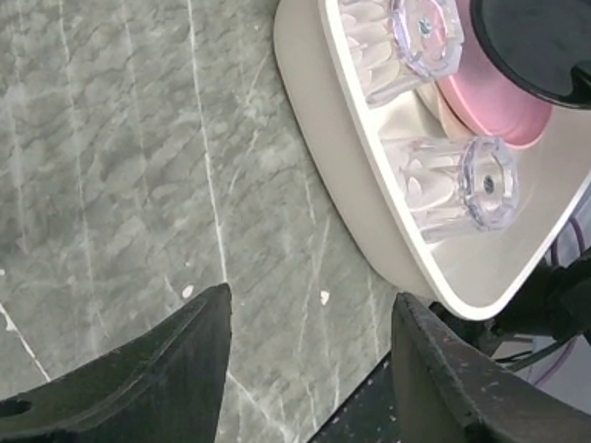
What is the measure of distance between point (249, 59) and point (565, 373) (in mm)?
504

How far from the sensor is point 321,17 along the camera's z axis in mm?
318

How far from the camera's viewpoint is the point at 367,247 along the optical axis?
41.1cm

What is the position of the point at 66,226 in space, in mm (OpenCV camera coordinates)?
(-110, 2, 297)

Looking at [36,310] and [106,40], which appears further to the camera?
[106,40]

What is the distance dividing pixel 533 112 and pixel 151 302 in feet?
1.253

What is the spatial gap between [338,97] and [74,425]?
29.0cm

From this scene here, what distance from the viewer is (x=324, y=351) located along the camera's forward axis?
406 mm

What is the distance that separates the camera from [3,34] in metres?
0.283

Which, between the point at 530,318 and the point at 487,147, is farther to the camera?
the point at 530,318

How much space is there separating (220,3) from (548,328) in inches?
14.12

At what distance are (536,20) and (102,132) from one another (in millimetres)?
350

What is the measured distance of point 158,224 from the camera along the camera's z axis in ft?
1.082

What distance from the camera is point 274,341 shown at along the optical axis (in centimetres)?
37.8

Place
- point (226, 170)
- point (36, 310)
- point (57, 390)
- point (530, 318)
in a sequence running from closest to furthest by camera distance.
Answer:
point (57, 390), point (36, 310), point (226, 170), point (530, 318)

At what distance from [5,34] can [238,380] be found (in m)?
0.219

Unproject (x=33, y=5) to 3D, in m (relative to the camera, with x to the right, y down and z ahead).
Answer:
(-0.124, -0.103, 0.293)

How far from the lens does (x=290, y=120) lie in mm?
397

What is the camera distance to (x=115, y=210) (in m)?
0.314

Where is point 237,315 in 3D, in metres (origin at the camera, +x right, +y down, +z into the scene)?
(-0.034, 0.056, 0.360)

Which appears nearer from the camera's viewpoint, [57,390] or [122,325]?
[57,390]

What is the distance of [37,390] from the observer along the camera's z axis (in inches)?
3.44

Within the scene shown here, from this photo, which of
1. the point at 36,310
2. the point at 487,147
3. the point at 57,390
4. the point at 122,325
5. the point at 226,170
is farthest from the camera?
the point at 487,147
